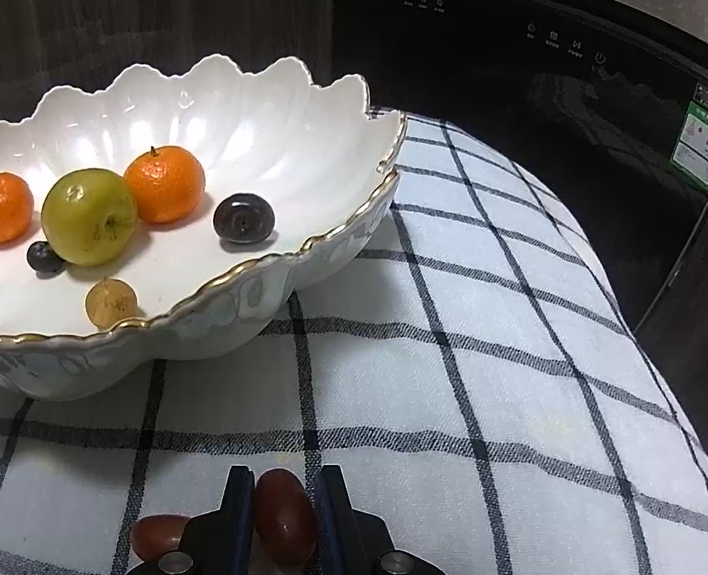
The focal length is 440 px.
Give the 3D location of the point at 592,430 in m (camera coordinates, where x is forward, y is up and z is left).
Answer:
(0.148, -0.050, -0.096)

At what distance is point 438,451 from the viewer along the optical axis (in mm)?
141

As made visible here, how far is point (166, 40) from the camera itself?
0.54 metres

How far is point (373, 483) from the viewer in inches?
5.15

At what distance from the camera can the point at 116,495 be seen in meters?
0.12

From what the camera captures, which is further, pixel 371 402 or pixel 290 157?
pixel 290 157

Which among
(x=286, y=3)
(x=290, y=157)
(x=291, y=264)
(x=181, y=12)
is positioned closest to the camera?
(x=291, y=264)

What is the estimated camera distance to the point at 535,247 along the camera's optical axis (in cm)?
23.9

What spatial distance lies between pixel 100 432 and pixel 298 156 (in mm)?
184

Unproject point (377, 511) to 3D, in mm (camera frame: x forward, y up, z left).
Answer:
(123, -68, -9)

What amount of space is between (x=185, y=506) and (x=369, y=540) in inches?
2.78

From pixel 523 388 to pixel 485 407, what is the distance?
0.02 metres

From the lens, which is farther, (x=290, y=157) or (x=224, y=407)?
(x=290, y=157)

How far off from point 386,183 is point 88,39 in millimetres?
587

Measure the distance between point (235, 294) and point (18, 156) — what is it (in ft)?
0.85

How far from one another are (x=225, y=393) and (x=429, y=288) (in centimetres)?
10.5

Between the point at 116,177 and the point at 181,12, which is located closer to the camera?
the point at 116,177

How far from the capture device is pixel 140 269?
0.19 m

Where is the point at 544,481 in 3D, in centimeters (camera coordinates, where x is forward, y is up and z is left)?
(13.2, -6.3, -6.9)

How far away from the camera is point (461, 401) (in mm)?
157

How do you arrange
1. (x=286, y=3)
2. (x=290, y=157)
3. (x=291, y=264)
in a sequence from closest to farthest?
(x=291, y=264)
(x=290, y=157)
(x=286, y=3)

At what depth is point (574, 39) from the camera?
0.35 m

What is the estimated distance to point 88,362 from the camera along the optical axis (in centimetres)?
9.8
